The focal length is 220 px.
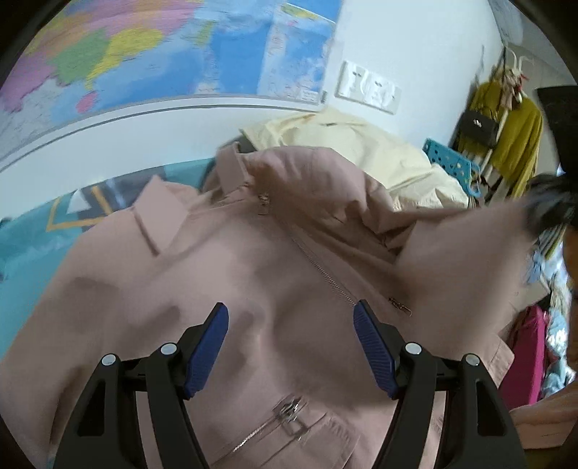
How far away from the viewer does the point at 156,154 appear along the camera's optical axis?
0.948ft

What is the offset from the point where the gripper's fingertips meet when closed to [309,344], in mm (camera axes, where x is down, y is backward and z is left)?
(56, -71, -19)

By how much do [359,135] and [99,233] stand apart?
1.492 feet

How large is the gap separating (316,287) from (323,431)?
155mm

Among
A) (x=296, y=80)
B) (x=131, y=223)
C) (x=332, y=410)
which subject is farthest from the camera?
(x=296, y=80)

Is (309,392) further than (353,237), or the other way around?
(353,237)

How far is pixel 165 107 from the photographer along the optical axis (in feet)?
0.824

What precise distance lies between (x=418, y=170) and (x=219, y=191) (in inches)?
15.25

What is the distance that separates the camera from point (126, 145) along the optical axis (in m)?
0.248

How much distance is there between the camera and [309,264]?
27.3 centimetres

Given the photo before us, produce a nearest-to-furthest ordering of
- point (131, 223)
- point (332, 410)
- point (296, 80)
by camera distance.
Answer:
point (332, 410) → point (131, 223) → point (296, 80)

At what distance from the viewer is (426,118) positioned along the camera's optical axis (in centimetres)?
59.3

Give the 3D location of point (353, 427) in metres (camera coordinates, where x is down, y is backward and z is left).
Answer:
(0.151, -0.141, -0.053)

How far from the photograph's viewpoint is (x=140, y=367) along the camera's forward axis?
0.214 ft

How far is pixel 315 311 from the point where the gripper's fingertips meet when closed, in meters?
0.106

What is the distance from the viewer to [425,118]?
0.589 m

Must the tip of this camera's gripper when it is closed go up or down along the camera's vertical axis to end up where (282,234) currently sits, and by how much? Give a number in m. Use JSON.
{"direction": "up", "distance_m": 0.055}

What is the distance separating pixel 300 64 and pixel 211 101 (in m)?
0.182

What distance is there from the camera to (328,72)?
346mm

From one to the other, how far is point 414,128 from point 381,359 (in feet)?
2.636

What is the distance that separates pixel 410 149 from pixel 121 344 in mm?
608

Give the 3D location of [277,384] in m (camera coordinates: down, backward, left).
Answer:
(0.115, -0.168, 0.011)

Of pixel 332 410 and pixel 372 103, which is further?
pixel 372 103

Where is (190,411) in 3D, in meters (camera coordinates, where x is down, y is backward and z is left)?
(0.130, -0.133, 0.081)

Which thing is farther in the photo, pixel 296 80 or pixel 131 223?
pixel 296 80

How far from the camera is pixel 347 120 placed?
0.408m

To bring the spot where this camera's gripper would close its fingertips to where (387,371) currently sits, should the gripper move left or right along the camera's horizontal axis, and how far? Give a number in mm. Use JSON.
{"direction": "right", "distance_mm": 36}
